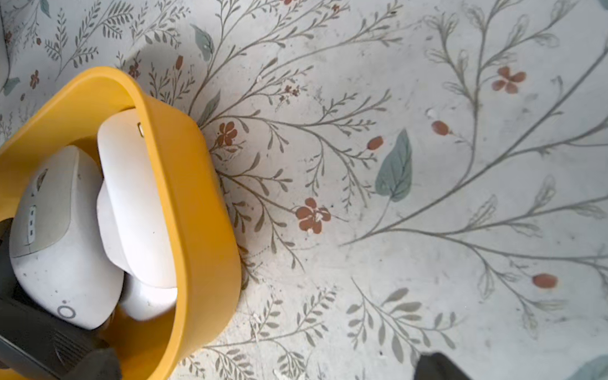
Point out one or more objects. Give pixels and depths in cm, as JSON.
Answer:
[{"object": "tub", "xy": [197, 201], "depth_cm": 19.3}]

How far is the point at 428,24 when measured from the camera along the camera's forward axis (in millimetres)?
190

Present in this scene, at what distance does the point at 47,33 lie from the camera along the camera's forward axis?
33.8cm

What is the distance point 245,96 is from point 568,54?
0.544ft

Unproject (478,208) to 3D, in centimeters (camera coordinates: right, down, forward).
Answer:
(7.8, 0.7, 17.8)

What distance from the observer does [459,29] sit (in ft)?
0.605

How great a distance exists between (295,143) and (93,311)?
5.95 inches

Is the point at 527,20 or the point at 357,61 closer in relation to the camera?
the point at 527,20

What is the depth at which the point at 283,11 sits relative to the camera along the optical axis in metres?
0.227

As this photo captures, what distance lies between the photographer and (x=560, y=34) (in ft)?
0.550

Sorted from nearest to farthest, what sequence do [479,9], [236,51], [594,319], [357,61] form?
1. [594,319]
2. [479,9]
3. [357,61]
4. [236,51]

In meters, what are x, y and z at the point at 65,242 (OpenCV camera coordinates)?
(-0.139, 0.028, 0.206)

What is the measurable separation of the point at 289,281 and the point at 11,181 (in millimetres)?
222

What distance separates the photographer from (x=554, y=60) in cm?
16.8

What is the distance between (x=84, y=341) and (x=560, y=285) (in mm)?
247

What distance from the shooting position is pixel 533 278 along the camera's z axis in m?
0.169

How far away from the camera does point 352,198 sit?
202mm

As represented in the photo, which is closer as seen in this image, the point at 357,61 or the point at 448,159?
the point at 448,159
